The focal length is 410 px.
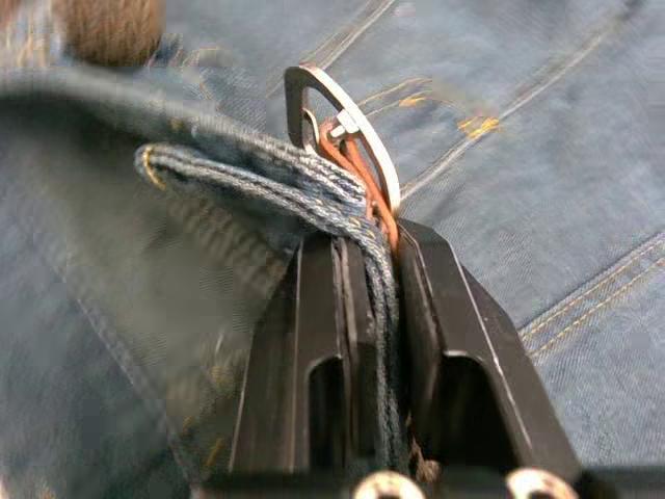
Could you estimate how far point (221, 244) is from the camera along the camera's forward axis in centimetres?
12.8

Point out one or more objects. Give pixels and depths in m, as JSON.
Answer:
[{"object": "silver rectangular buckle", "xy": [349, 130], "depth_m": 0.087}]

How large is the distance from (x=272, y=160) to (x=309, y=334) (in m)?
0.036

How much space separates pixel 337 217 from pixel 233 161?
26 mm

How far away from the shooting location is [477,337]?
0.200ft

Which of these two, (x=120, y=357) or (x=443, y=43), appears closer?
(x=120, y=357)

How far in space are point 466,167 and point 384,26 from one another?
0.364 feet

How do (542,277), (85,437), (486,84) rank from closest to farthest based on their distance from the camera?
(85,437) < (542,277) < (486,84)

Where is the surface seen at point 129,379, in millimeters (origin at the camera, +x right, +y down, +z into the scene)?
(-63, 42, 127)

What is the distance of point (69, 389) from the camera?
0.413ft

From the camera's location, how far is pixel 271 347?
6.2 centimetres

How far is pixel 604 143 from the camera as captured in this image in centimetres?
19.7

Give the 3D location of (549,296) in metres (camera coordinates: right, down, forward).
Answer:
(0.083, 0.019, 0.154)

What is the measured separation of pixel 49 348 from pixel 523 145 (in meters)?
0.211

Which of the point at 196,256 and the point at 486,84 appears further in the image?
the point at 486,84

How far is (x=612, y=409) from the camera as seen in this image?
138mm

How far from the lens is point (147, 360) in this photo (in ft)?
0.419

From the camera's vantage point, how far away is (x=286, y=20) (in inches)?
9.01
